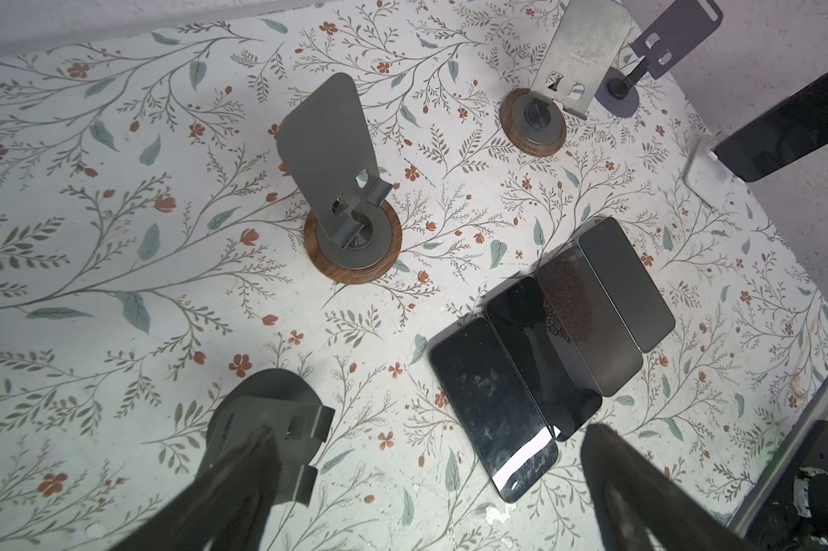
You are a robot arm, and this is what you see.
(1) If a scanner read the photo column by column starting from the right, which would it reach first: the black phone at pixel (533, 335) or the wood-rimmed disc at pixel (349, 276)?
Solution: the black phone
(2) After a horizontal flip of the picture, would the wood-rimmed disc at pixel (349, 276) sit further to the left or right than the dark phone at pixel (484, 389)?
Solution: right
